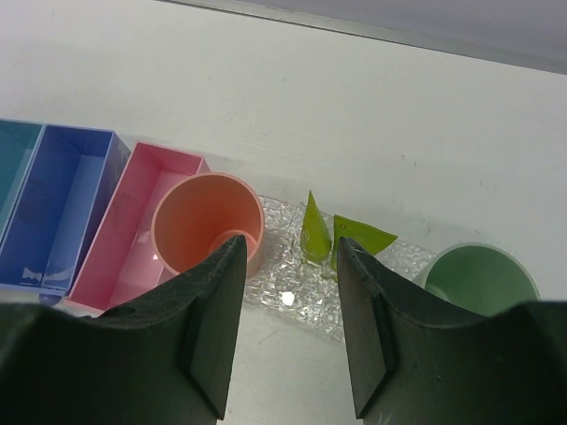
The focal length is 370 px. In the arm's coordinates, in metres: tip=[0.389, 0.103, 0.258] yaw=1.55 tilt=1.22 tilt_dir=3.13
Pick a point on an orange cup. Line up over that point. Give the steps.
Orange cup: at (212, 207)
Where the gripper would land: (297, 301)
Error right in the image: about -0.079 m
Error up in the image: about 0.078 m
Image right, in the arm's axes = (cos(yaw), sin(yaw)) = (cos(1.55), sin(1.55)) = (0.021, 1.000)
Image up, in the arm's axes = (-sin(yaw), cos(yaw)) = (-1.000, 0.021)
Move = error right * image right + error up * image up = -0.079 * (0.021, 1.000) + 0.078 * (-1.000, 0.021) = (-0.080, -0.077) m
Goal = tip + move = (0.389, 0.103) + (-0.080, -0.077) = (0.309, 0.026) m
Distance to move = sqrt((-0.080)^2 + (-0.077)^2) = 0.111 m
Lined up before moving (within 0.02 m)? 0.111 >= 0.02, so no
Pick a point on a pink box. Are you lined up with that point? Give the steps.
Pink box: at (122, 268)
Where the gripper would land: (297, 301)
Error right in the image: about -0.190 m
Error up in the image: about 0.033 m
Image right, in the arm's axes = (cos(yaw), sin(yaw)) = (cos(1.55), sin(1.55)) = (0.021, 1.000)
Image up, in the arm's axes = (-sin(yaw), cos(yaw)) = (-1.000, 0.021)
Move = error right * image right + error up * image up = -0.190 * (0.021, 1.000) + 0.033 * (-1.000, 0.021) = (-0.037, -0.189) m
Goal = tip + move = (0.389, 0.103) + (-0.037, -0.189) = (0.352, -0.086) m
Distance to move = sqrt((-0.037)^2 + (-0.189)^2) = 0.193 m
Lined up (within 0.02 m)? 0.193 >= 0.02, so no
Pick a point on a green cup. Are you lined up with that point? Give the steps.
Green cup: at (477, 277)
Where the gripper would land: (297, 301)
Error right in the image: about 0.158 m
Error up in the image: about 0.013 m
Image right, in the arm's axes = (cos(yaw), sin(yaw)) = (cos(1.55), sin(1.55)) = (0.021, 1.000)
Image up, in the arm's axes = (-sin(yaw), cos(yaw)) = (-1.000, 0.021)
Move = error right * image right + error up * image up = 0.158 * (0.021, 1.000) + 0.013 * (-1.000, 0.021) = (-0.010, 0.158) m
Goal = tip + move = (0.389, 0.103) + (-0.010, 0.158) = (0.379, 0.261) m
Distance to move = sqrt((-0.010)^2 + 0.158^2) = 0.158 m
Lined up (within 0.02 m)? 0.158 >= 0.02, so no
